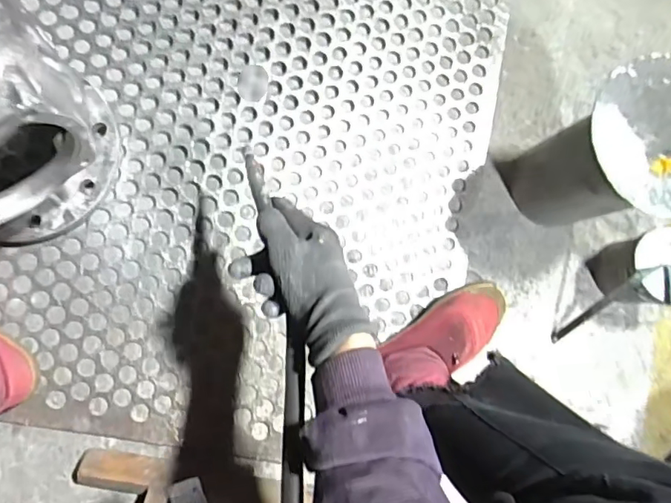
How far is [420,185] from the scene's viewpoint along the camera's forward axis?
69.2 centimetres

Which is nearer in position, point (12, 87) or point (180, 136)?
point (12, 87)

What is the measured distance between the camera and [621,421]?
67.7cm

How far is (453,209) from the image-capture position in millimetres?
690

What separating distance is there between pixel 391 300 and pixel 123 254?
1.081ft

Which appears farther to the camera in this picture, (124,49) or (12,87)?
(124,49)

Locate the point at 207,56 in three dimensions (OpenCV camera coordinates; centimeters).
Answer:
(-16.0, -24.3, 65.6)

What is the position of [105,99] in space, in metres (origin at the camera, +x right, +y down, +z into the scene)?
(-0.273, -0.180, 0.624)

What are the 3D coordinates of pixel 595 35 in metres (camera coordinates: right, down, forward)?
(0.358, -0.298, 0.729)

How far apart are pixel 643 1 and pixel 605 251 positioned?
364 millimetres

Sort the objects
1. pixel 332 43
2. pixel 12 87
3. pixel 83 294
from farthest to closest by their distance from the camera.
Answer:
1. pixel 332 43
2. pixel 83 294
3. pixel 12 87

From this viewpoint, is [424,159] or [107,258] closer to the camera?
[107,258]

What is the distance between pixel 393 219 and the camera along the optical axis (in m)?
0.678

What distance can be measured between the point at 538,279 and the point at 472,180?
155 millimetres

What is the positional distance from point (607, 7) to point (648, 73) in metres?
0.315

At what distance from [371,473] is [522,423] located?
0.144m

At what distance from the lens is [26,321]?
60.1 cm

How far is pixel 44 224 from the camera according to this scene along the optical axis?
59.2 cm

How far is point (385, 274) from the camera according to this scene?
669mm

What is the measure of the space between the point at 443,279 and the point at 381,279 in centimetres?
8.2

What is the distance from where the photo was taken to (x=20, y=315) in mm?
600

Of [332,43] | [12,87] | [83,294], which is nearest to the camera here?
[12,87]

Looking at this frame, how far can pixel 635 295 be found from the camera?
0.635 metres
